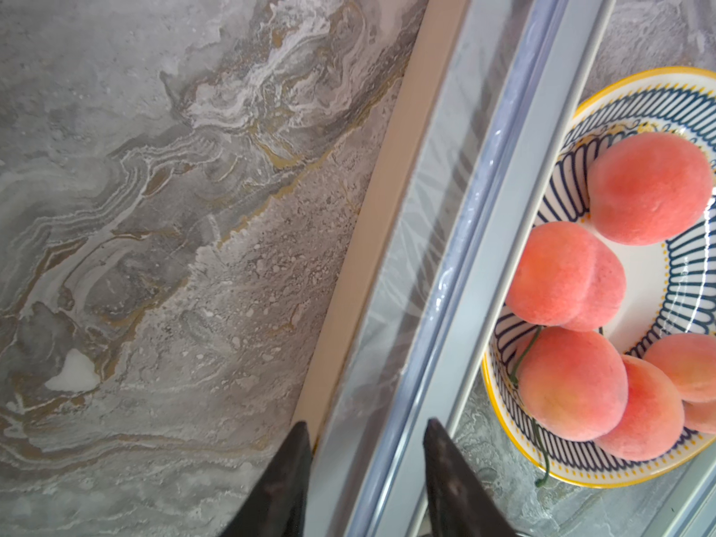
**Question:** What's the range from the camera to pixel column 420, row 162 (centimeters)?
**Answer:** Roughly 9.4 cm.

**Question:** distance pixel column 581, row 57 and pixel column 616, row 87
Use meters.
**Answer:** Roughly 0.049 m.

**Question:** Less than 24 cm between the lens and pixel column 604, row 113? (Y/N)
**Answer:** Y.

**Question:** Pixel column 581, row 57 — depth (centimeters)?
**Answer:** Roughly 9.8 cm.

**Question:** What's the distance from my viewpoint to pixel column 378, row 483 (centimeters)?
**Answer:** Roughly 11.0 cm.

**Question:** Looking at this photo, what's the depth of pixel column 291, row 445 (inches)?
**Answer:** Roughly 3.3 in.

